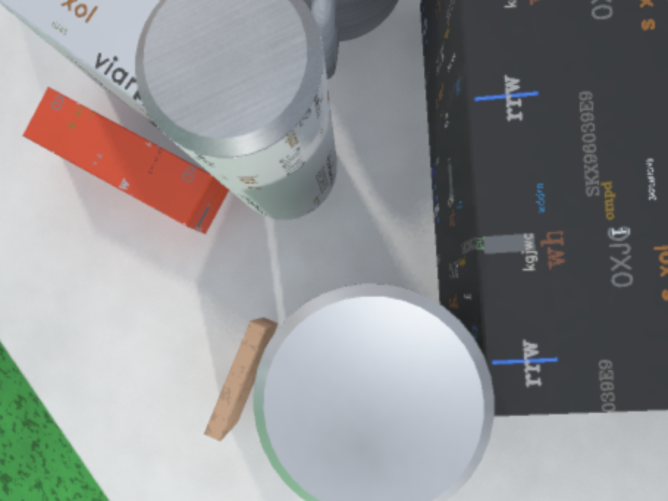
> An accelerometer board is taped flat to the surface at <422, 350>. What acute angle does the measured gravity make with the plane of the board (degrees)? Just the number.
90
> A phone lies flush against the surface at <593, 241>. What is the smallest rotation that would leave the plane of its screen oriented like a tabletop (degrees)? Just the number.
0
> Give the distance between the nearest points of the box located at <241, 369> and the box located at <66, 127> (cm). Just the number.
5.2
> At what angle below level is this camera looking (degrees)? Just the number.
85
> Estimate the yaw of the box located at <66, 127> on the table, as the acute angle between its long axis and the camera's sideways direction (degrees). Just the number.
29
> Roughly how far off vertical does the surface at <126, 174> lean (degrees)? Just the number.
90
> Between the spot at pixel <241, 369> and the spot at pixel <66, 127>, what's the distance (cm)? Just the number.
13.9
